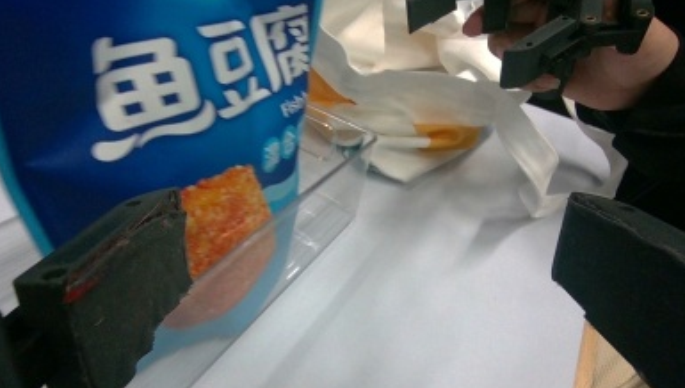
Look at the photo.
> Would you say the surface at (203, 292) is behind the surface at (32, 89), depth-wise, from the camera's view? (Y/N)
Y
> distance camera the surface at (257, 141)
17.5 centimeters
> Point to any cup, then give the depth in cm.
I don't see the cup anywhere in the frame.
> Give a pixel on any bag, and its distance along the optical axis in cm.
(162, 93), 13.6 centimeters
